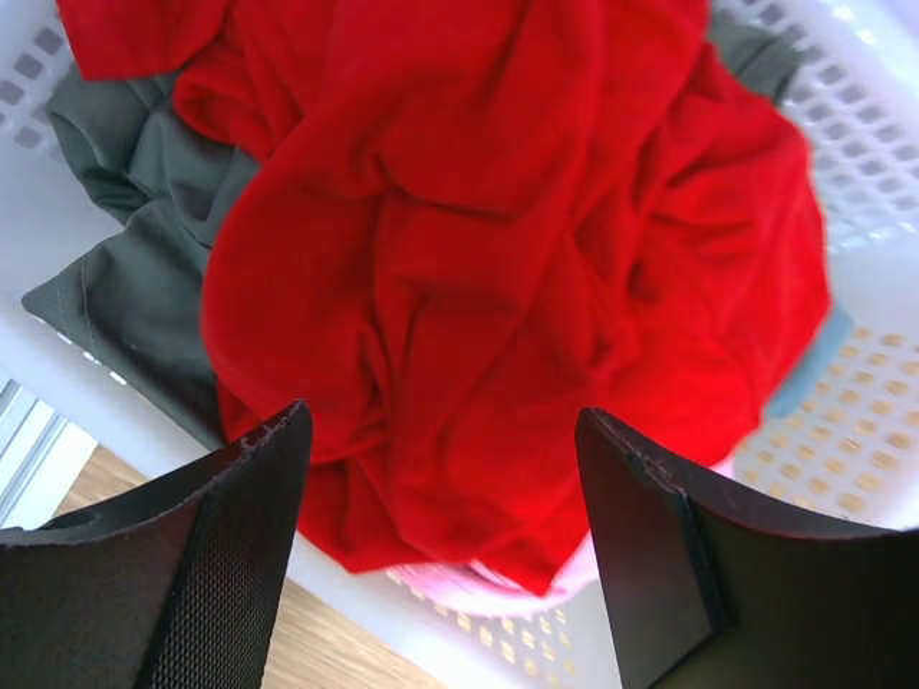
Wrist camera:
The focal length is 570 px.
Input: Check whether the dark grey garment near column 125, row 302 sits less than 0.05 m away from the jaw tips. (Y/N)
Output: N.
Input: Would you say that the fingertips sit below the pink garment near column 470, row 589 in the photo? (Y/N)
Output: N.
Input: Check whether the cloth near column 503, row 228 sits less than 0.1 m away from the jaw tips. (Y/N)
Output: Y.
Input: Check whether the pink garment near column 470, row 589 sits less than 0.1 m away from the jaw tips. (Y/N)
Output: Y.
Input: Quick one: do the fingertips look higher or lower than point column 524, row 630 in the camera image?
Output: Higher.
